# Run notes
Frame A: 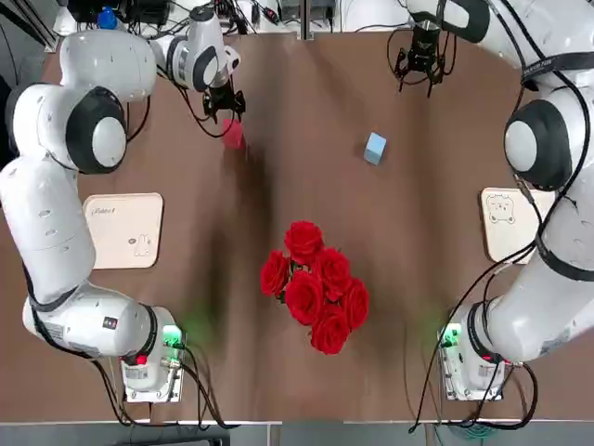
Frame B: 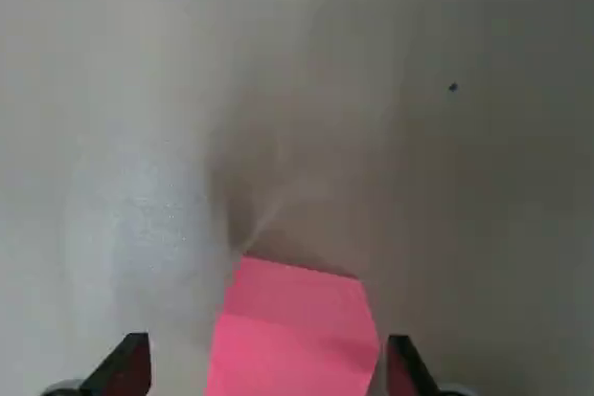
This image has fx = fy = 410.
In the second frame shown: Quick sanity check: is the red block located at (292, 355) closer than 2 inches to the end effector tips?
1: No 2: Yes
2
